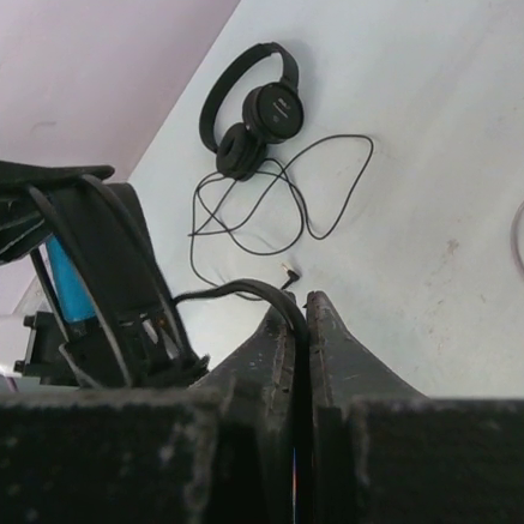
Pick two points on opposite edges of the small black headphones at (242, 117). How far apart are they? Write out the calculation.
Real size ≈ 15.7 cm
Edges: (210, 149), (296, 67)
Apparent size = √((296 - 210)² + (149 - 67)²) = 119 px
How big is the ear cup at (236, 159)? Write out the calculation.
Real size ≈ 5.6 cm
Edges: (227, 175), (251, 134)
Apparent size = √((251 - 227)² + (175 - 134)²) = 48 px
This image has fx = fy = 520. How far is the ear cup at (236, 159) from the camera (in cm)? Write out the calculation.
Depth = focal length × real size / apparent size = 520 × 5.6 / 48 = 60.7 cm
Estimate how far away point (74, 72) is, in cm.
74.7
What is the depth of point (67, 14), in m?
0.703
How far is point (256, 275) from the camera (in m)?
0.593
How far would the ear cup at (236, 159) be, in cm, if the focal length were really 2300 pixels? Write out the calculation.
Depth = focal length × real size / apparent size = 2300 × 5.6 / 48 = 268.3 cm
